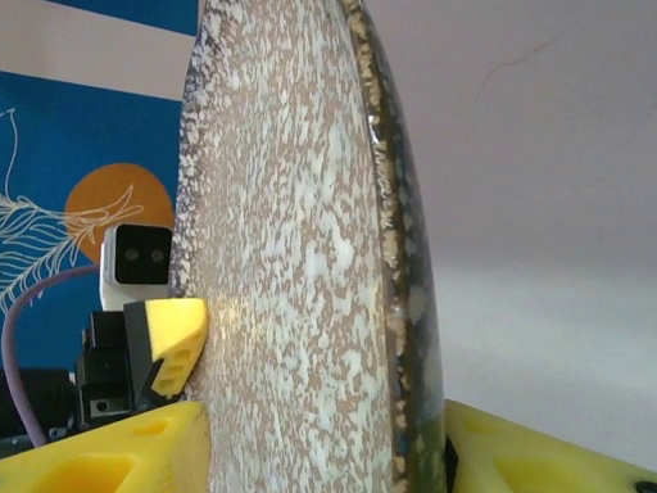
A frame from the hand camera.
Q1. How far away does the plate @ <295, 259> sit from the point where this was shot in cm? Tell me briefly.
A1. Somewhere near 14.9 centimeters.

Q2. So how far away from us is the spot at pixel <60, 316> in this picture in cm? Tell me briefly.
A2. 69.0 centimeters or so.

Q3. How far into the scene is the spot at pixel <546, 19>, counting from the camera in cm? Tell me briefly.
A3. 44.7 centimeters, roughly.

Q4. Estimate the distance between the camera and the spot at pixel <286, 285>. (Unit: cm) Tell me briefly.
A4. Around 15.7 centimeters.

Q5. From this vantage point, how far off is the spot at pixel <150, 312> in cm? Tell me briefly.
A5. I'd estimate 26.7 centimeters.

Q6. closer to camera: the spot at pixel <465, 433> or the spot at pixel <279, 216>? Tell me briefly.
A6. The nearer one is the spot at pixel <465, 433>.

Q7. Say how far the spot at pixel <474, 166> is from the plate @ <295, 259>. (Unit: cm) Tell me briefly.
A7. About 39.9 centimeters.

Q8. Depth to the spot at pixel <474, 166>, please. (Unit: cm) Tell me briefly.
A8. 50.8 centimeters, roughly.

